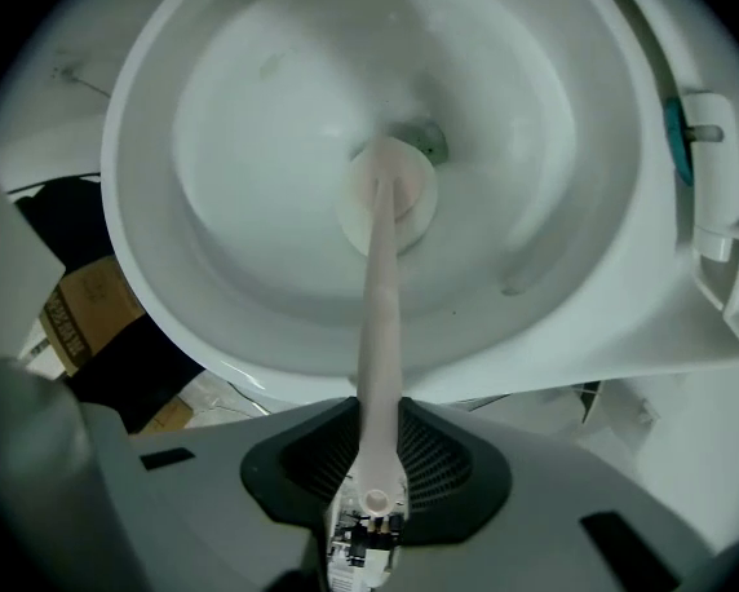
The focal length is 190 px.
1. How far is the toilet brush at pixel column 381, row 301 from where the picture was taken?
0.118 m
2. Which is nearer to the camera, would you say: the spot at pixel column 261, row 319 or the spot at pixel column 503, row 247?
The spot at pixel column 503, row 247
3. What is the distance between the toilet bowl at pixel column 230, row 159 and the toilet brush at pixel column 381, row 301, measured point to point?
0.204 m
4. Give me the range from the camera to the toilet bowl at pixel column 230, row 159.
0.151 m
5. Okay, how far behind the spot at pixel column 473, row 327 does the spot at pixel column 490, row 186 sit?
0.033 m
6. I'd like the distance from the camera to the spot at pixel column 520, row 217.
0.118 m
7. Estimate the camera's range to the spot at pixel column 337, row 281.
0.181 m
